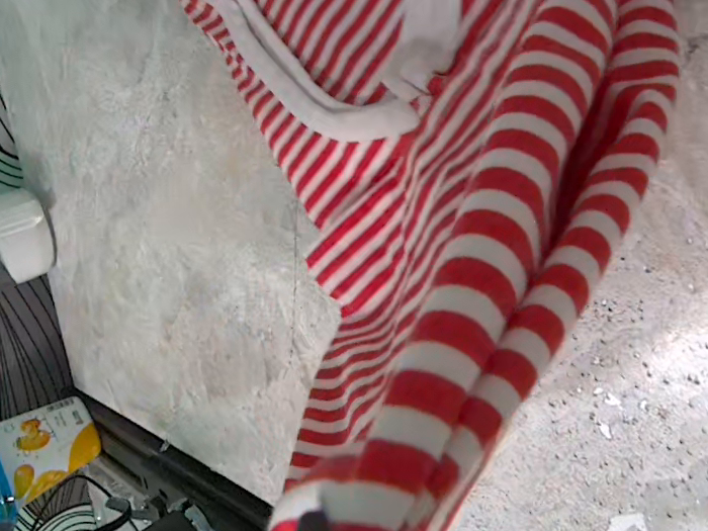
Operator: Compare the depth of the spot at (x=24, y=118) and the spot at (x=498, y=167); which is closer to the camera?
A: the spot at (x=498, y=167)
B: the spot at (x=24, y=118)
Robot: A
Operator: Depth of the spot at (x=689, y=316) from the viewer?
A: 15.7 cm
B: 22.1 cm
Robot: B
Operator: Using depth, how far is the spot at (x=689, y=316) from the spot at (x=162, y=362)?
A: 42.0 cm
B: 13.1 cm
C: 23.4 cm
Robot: A
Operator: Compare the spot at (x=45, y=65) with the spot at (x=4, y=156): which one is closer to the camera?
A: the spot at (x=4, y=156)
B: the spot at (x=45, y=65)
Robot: B
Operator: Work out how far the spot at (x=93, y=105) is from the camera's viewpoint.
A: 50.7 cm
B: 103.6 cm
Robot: A
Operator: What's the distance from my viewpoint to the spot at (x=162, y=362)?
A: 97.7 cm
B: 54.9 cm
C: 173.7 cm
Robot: B
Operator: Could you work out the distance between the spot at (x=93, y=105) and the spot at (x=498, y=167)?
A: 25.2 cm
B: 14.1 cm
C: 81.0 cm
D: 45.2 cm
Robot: D
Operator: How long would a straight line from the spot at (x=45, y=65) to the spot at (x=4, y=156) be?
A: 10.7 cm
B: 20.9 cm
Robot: B
